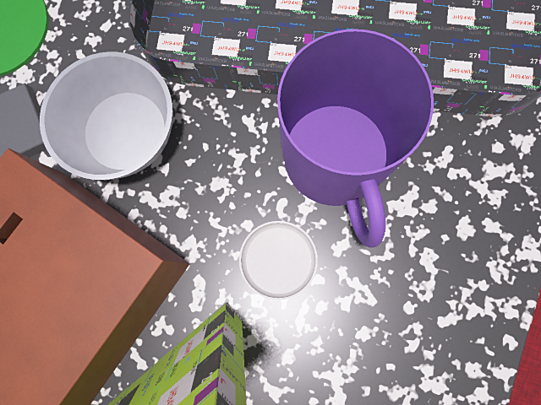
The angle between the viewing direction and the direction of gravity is 10°.
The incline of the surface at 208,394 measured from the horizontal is 78°.
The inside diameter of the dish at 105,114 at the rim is 10 centimetres.
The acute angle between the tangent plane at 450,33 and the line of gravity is 90°.
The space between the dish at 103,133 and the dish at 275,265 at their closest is 10 centimetres.
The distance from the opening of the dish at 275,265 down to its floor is 1 centimetre.
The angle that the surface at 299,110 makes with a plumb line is 1°.
